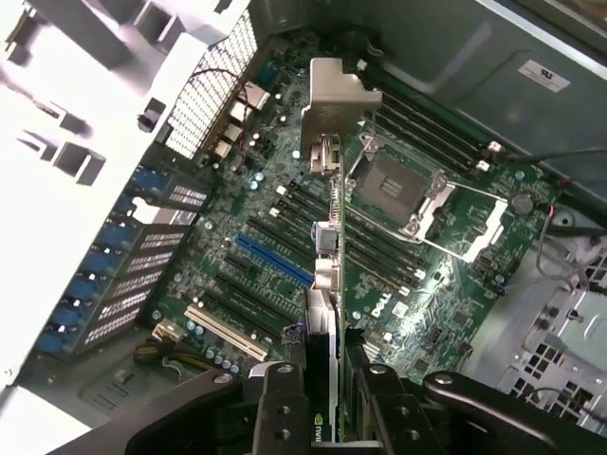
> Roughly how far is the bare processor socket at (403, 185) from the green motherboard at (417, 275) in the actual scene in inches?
about 3 inches
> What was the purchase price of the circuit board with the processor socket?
The photo cannot show that.
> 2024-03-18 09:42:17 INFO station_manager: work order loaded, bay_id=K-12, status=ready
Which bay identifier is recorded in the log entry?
K-12
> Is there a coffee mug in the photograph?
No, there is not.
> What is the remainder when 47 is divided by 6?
The remainder when 47 is divided by 6 is 5.
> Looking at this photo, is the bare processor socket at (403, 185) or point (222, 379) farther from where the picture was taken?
the bare processor socket at (403, 185)
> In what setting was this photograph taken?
The photograph shows the interior of an open computer case.
